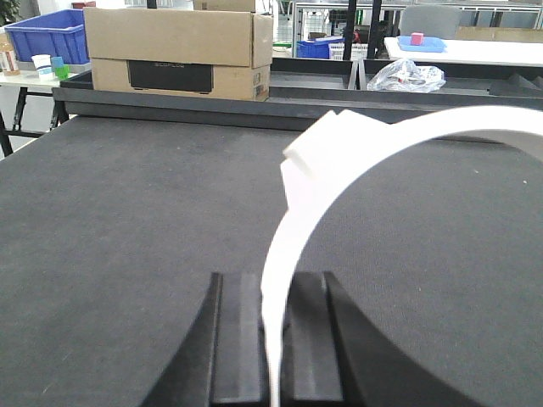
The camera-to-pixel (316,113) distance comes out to 1111 millimeters.
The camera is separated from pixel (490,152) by 1028 millimeters.
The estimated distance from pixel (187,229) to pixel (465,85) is 1712 millimeters.
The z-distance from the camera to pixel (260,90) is 1238 millimeters.
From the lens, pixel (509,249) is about 684 millimeters away.
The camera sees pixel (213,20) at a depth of 1090 millimeters.
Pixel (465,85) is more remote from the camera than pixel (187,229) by 1240 millimeters.
